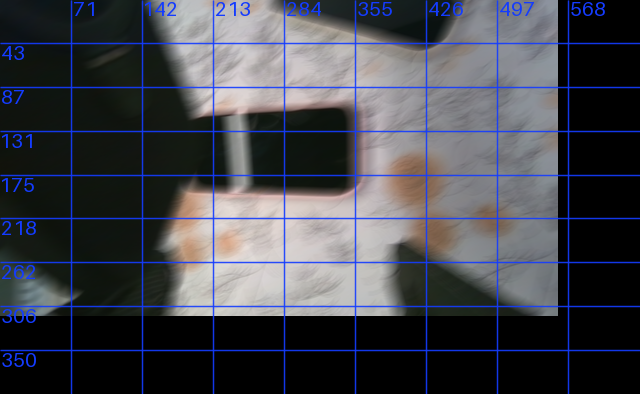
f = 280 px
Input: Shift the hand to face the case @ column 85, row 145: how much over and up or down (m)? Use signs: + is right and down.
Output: (-0.041, -0.050)
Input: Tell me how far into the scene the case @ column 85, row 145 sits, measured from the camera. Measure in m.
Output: 0.056
